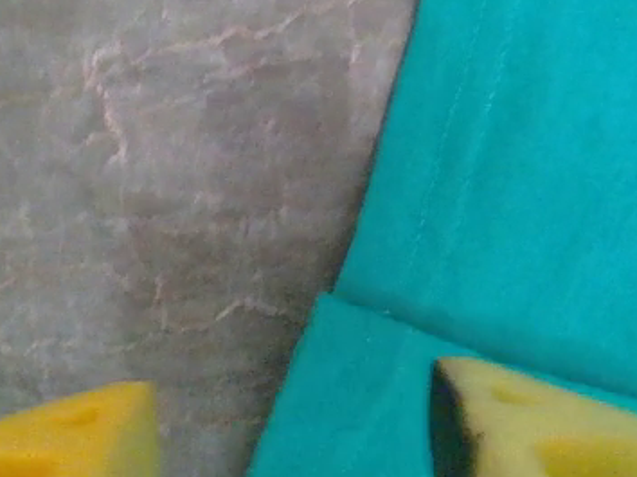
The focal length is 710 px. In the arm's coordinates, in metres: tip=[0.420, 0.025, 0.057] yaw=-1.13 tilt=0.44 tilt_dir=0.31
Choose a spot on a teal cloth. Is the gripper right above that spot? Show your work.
Teal cloth: at (616, 200)
Where the gripper would land: (279, 311)
Gap right in the picture ≈ 0.065 m
Gap up in the picture ≈ 0.020 m
Picture right, in the arm's axes = (cos(yaw), sin(yaw)) = (cos(-1.13), sin(-1.13)) = (0.427, -0.904)
Picture up, in the arm's axes = (-sin(yaw), cos(yaw)) = (0.904, 0.427)
Move = gap right × picture right + gap up × picture up = 0.065 × (0.427, -0.904) + 0.020 × (0.904, 0.427) = (0.046, -0.050) m
Target = tip + move = (0.420, 0.025) + (0.046, -0.050) = (0.466, -0.025) m
Distance to move = √(0.046² + (-0.050)²) = 0.068 m
Lined up (within 0.02 m)? 0.068 ≥ 0.02, so no
